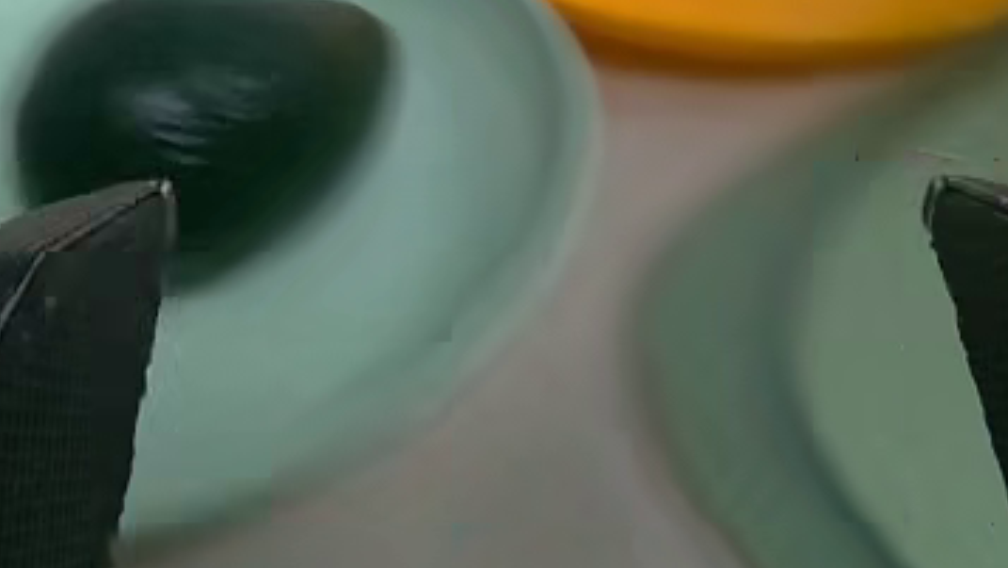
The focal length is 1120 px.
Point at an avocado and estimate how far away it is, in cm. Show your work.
Pixel: (241, 94)
Edge pixels: (59, 32), (334, 183)
Size in the image = sqrt((334 - 59)**2 + (183 - 32)**2) = 314 px
Real size ~ 5.9 cm
Distance = focal length * real size / size in the image = 1120 * 5.9 / 314 = 21.0 cm
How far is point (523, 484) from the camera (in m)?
0.178
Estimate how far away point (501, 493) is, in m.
0.177
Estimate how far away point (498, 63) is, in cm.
24.8
